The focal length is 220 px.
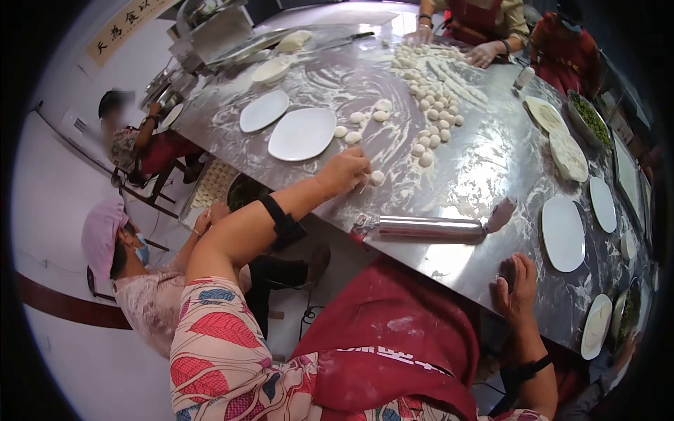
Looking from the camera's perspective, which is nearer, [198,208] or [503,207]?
[503,207]

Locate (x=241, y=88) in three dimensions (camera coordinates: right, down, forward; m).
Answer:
(-0.422, -0.549, 0.724)

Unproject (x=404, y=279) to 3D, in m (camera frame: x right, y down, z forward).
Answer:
(0.133, 0.131, 0.422)

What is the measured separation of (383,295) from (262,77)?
2.659 ft

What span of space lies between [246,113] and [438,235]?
0.669m

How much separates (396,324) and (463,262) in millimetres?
177

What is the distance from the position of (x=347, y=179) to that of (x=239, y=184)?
0.657 metres

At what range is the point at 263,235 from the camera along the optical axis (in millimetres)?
307

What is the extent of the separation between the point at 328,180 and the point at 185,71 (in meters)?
1.463

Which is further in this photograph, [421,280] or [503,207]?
[421,280]

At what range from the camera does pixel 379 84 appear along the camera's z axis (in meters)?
0.562

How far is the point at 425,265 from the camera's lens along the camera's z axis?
37.8 cm

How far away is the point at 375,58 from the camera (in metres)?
0.618

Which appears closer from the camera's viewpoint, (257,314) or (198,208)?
(257,314)

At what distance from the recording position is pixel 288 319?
952 millimetres

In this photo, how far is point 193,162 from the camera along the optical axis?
1.248 metres

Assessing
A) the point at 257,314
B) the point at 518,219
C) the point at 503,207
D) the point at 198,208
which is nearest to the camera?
the point at 503,207

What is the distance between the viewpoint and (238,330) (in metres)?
0.177

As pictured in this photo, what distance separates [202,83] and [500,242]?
4.555ft

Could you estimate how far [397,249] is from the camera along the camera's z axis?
0.399 metres

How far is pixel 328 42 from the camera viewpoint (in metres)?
0.720

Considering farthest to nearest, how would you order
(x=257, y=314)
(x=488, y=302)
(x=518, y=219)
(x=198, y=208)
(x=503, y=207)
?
(x=198, y=208) → (x=257, y=314) → (x=518, y=219) → (x=488, y=302) → (x=503, y=207)

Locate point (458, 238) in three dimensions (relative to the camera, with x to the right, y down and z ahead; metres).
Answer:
(0.227, 0.041, 0.367)
